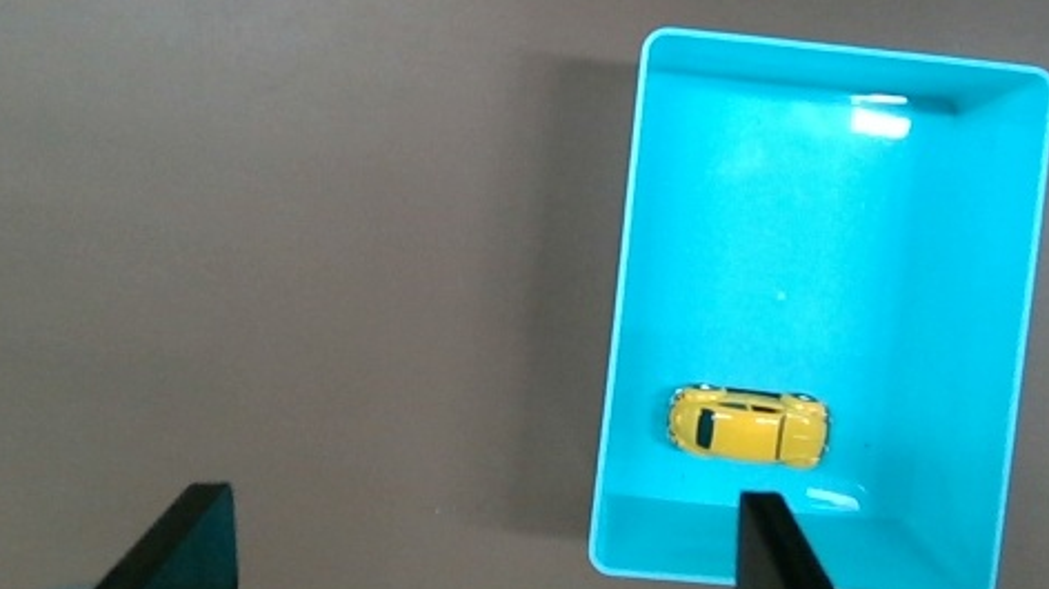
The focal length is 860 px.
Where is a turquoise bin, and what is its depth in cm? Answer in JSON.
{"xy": [834, 214], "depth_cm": 59.0}
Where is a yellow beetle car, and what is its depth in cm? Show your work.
Pixel: (714, 421)
Edges: (671, 415), (827, 434)
Span in the image = sqrt((827 - 671)**2 + (434 - 415)**2) = 157 px
Real span ~ 10.6 cm
Distance from the camera = focal length * real span / span in the image = 860 * 10.6 / 157 = 58.1 cm
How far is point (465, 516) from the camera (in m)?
0.60
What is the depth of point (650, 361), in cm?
59.3
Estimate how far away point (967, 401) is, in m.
0.52
